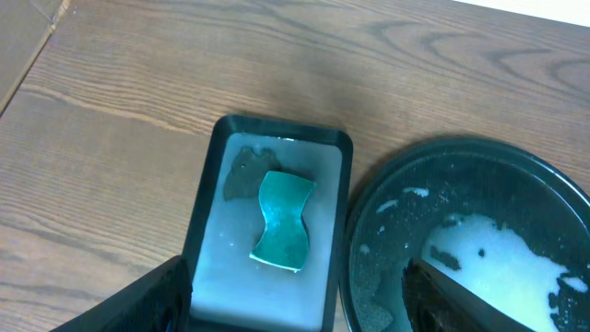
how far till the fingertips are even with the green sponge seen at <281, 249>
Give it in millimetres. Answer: 210 mm
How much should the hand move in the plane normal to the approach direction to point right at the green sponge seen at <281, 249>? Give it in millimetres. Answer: 18 mm left and 178 mm down
